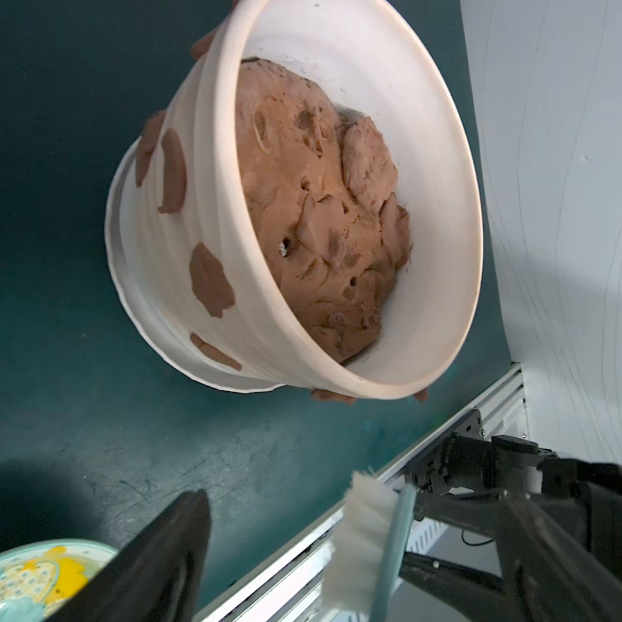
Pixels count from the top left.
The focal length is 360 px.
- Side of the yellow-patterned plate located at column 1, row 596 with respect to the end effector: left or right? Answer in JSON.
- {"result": "left"}
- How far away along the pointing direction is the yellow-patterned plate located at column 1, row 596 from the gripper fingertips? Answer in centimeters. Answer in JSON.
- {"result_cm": 3.6}
